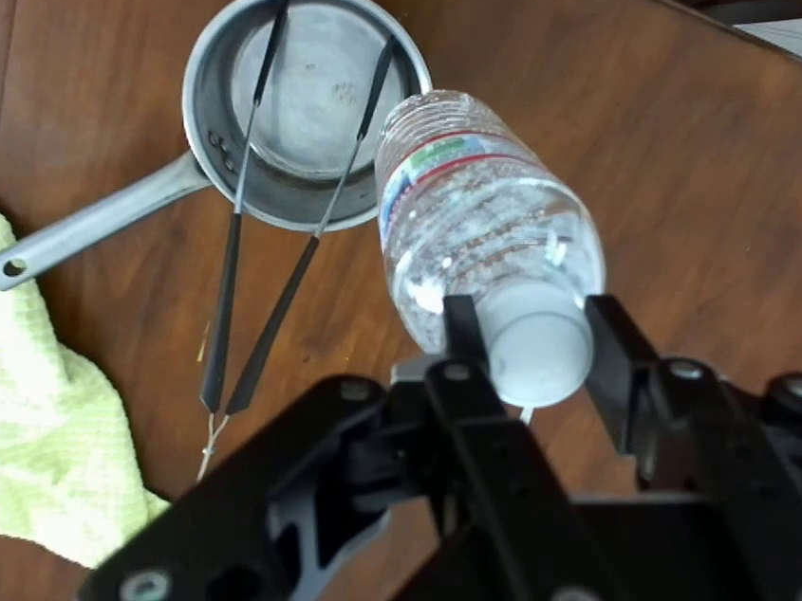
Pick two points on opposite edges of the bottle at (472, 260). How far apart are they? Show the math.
Physical span ≈ 5.8 cm
Edges: (406, 327), (556, 178)
Apparent span = √((556 − 406)² + (327 − 178)²) = 211 px
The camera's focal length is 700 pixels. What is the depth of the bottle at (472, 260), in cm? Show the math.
Distance = focal length × physical span ÷ apparent span = 700 × 5.8 ÷ 211 = 19.2 cm
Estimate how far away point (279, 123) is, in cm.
50.5
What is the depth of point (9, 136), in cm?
50.6
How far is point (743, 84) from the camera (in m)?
0.517
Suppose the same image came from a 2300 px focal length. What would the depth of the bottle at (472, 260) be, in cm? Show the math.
Distance = focal length × physical span ÷ apparent span = 2300 × 5.8 ÷ 211 = 63.2 cm
